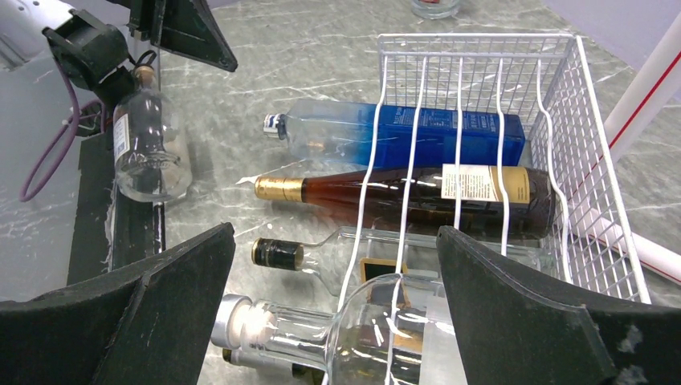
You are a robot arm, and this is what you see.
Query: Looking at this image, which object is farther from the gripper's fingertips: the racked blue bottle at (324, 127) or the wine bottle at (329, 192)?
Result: racked blue bottle
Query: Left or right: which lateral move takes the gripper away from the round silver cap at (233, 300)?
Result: right
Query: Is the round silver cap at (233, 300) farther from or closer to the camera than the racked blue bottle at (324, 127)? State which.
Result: closer
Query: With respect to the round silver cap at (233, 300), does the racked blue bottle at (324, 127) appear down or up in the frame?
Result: up
